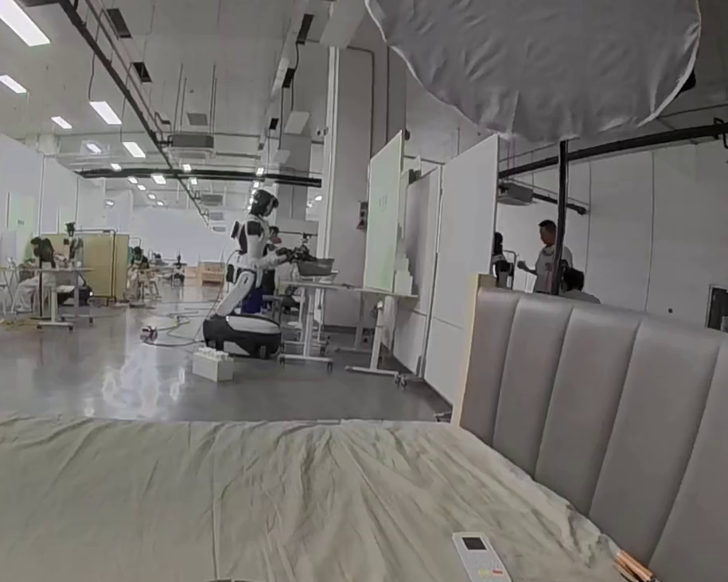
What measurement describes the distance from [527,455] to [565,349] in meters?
0.223

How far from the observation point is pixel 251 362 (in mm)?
3836

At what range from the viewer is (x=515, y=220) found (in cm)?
933.4

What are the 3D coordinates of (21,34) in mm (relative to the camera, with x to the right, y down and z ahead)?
(-3297, -3063, 3463)

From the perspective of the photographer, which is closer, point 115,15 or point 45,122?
point 115,15

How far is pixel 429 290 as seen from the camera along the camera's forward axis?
373.6 cm

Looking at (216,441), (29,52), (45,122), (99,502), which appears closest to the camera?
(99,502)

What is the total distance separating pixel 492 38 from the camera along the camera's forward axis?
1.043 meters

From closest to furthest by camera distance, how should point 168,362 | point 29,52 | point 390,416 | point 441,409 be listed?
point 390,416
point 441,409
point 168,362
point 29,52

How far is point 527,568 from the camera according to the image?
0.518 m

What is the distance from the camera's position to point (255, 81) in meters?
7.267

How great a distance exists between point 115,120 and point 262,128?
2.556 metres

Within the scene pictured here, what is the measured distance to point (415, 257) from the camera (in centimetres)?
413.0

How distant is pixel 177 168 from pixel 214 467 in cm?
722.7

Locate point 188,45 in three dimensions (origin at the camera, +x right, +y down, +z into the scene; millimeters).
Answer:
(-2502, -4140, 6420)

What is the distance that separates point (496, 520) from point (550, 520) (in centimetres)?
10.0

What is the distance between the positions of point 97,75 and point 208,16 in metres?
2.007

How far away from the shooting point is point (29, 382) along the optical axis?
2541 mm

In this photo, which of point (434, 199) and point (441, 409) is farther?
point (434, 199)

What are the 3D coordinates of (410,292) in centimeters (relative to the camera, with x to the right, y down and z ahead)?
(39.6, 0.9, 390.5)

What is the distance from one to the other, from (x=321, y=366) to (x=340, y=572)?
358.2cm

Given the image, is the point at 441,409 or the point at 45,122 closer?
the point at 441,409

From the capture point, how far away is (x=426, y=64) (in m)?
1.172
